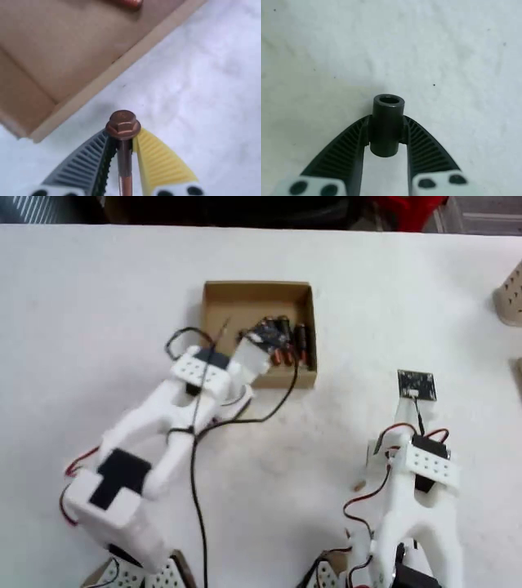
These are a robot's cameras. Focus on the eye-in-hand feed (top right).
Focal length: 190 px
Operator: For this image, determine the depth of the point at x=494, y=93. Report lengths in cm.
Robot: 12.8 cm.
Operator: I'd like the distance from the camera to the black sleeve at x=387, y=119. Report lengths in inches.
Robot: 4.4 in.
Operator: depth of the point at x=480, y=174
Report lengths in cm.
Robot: 13.9 cm.
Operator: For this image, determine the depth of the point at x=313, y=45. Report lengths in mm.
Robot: 123 mm.
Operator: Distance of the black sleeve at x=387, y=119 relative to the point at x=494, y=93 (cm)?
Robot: 7.6 cm.
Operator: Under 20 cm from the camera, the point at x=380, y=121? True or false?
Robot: True.
